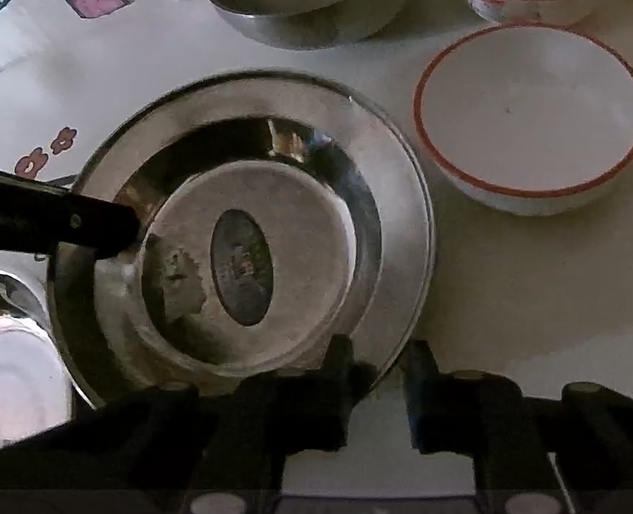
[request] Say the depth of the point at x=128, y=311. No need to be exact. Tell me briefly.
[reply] The depth of the point at x=128, y=311 is 19 cm.
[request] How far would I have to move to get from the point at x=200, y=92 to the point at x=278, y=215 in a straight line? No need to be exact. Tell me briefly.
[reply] Taking depth into account, the point at x=200, y=92 and the point at x=278, y=215 are 6 cm apart.
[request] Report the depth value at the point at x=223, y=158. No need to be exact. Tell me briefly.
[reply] From where the picture was taken, the point at x=223, y=158 is about 20 cm away.
